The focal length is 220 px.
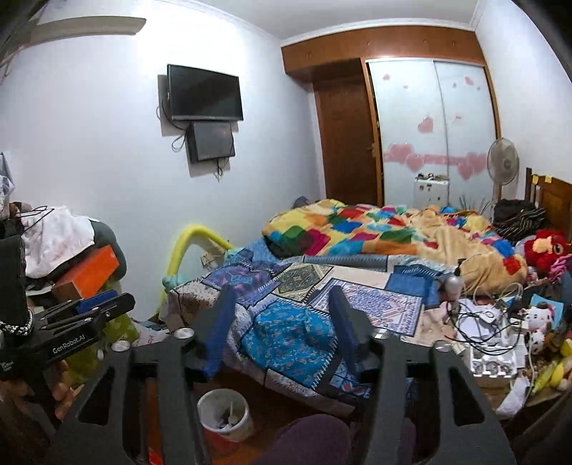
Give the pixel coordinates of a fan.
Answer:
[502, 161]

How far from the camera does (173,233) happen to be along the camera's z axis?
53.76 inches

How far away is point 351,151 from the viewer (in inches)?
113.76

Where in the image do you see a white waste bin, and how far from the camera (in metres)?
(223, 411), 0.655 metres

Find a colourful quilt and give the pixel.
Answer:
(375, 229)

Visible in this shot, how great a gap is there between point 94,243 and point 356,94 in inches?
129.27

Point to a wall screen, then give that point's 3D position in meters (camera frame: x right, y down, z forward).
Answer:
[204, 93], at (-0.545, -1.039, 1.290)

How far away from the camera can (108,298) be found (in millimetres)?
188

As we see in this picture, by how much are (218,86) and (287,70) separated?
56.40 inches

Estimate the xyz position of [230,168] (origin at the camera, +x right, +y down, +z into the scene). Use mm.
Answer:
(-407, -570, 1757)

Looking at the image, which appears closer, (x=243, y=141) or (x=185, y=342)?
(x=185, y=342)

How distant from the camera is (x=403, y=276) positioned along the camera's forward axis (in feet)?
2.25

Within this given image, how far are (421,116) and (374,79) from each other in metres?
0.67

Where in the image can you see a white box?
(500, 360)

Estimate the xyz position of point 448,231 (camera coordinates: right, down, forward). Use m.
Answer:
(0.793, -0.023, 0.811)

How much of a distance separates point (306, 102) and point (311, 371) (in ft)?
10.85

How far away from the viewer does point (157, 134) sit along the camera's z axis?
1.15 metres

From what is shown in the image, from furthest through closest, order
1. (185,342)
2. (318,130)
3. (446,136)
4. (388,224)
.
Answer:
(318,130), (446,136), (388,224), (185,342)

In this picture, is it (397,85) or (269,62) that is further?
(269,62)

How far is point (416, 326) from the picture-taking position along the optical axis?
460 mm

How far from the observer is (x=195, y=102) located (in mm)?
1245

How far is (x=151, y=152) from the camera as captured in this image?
3.754 feet
